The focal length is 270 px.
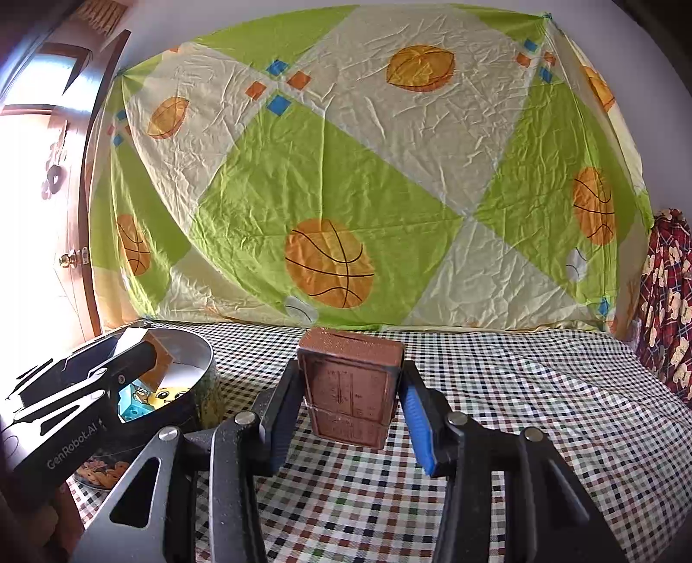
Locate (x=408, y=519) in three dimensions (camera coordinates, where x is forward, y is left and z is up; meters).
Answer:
(0.137, -0.042, -0.156)

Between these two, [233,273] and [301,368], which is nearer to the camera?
[301,368]

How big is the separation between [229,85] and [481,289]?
2.119 feet

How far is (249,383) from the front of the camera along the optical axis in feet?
1.06

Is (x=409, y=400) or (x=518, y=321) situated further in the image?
(x=518, y=321)

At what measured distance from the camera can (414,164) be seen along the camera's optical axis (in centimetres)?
38.9

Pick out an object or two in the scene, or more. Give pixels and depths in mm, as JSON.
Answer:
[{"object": "brown rectangular box", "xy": [350, 386], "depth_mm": 108}, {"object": "checked tablecloth", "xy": [519, 412], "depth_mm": 233}, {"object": "tin", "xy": [203, 347], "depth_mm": 302}]

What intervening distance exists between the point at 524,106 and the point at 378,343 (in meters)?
0.54

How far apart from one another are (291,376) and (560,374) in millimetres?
372

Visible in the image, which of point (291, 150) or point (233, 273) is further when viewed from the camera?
point (233, 273)

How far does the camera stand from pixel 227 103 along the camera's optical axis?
390 millimetres

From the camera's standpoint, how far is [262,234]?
0.45m

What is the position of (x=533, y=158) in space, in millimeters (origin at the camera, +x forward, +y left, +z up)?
(347, -335, 254)

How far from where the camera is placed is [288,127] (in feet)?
1.30

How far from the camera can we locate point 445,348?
405mm

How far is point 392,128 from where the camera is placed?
377mm

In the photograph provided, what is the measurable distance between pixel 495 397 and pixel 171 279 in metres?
0.65

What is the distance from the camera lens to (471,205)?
0.39 meters
